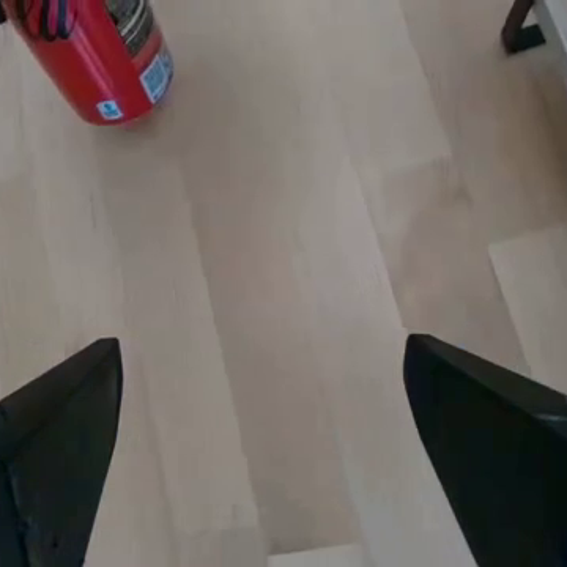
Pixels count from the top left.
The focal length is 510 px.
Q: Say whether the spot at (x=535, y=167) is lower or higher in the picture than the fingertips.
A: The spot at (x=535, y=167) is higher in the picture.
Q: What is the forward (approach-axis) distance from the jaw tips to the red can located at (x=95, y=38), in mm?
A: 166 millimetres from the fingertips.
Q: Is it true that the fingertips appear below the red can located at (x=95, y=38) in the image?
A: Yes.
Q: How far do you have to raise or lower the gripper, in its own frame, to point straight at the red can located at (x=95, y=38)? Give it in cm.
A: Go 8.0 centimetres up.
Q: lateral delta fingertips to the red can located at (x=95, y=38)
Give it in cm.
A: Approximately 6.6 centimetres left.
